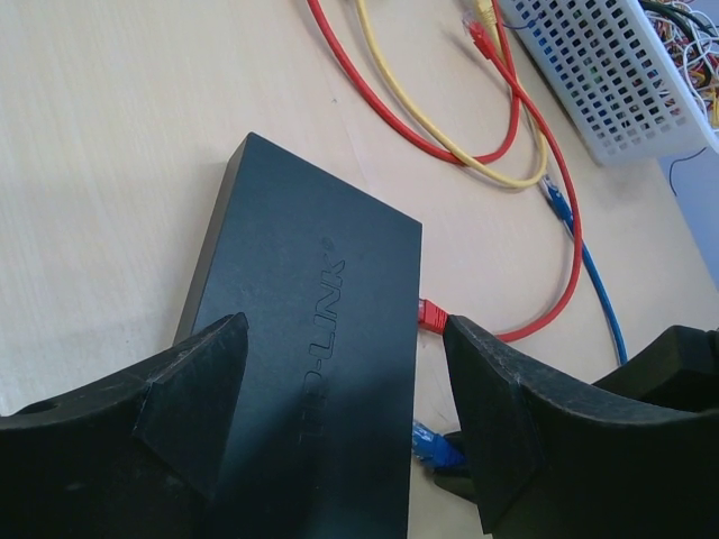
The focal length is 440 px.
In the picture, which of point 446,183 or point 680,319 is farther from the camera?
point 680,319

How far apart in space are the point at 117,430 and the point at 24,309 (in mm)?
93

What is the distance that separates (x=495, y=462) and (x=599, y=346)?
0.302m

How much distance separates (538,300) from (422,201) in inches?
4.74

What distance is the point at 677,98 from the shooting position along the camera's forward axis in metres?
0.381

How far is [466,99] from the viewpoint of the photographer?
0.350 metres

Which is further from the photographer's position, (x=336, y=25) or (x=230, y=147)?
(x=336, y=25)

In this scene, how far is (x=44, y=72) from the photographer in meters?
0.163

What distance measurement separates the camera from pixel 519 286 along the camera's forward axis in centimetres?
31.0

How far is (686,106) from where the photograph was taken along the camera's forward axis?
14.96 inches

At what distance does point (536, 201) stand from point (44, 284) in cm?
34.2

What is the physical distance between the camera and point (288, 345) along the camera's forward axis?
16.3 cm

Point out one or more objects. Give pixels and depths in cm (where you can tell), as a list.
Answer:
- black TP-LINK switch (315,292): 17.8 cm
- red cable (578,254)

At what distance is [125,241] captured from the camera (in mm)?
161

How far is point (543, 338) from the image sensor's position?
30.7cm

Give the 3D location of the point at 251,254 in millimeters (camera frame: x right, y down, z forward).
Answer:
(-42, -8, 166)

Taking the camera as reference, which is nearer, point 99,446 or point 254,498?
point 99,446

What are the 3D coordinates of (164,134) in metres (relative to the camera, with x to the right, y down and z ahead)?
(-0.084, -0.060, 0.184)
